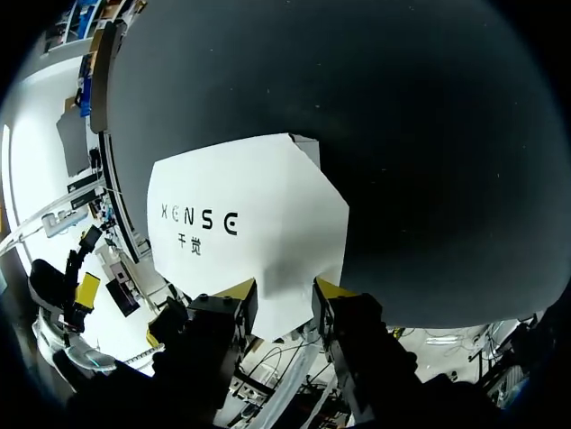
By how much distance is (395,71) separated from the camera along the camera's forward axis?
3.36 inches

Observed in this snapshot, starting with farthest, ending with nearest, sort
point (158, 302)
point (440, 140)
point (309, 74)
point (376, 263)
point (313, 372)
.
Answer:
point (158, 302), point (313, 372), point (376, 263), point (309, 74), point (440, 140)

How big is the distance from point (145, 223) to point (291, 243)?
480mm

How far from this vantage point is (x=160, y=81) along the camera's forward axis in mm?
197

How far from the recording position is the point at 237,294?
93 millimetres

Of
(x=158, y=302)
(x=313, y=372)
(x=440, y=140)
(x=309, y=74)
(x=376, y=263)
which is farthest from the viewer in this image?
(x=158, y=302)

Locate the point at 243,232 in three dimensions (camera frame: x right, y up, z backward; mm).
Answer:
(-30, -13, -136)

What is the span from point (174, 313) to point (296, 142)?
3.020 metres

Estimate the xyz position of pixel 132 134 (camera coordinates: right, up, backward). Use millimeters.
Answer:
(-351, 182, -301)

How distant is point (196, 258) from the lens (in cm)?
16.8

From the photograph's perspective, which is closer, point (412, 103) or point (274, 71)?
point (412, 103)

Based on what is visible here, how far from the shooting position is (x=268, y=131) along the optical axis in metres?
0.151

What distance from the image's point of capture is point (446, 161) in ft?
0.302

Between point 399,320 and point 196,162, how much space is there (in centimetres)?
26.0

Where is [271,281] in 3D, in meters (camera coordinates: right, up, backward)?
(-0.010, -0.049, -0.132)

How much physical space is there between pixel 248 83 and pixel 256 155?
0.083 m

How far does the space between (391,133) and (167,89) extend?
29.2 centimetres

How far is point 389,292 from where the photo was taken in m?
0.150

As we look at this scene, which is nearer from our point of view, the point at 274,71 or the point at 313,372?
the point at 274,71

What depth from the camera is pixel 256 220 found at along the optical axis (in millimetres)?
130

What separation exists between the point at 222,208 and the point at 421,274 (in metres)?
0.178

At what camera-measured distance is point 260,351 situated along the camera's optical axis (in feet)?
5.704

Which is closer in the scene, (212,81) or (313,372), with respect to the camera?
(212,81)
